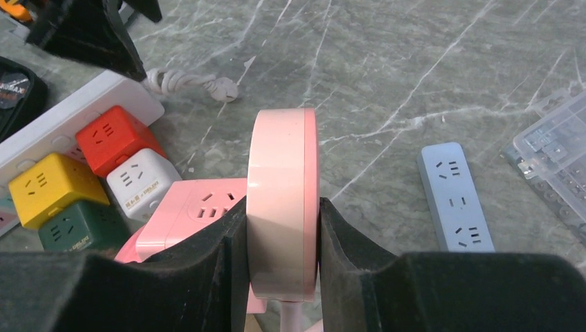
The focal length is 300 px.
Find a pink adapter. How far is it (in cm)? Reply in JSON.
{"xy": [283, 162], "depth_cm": 12.2}
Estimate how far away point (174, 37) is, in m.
0.434
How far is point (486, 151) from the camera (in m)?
0.347
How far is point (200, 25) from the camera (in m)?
0.437
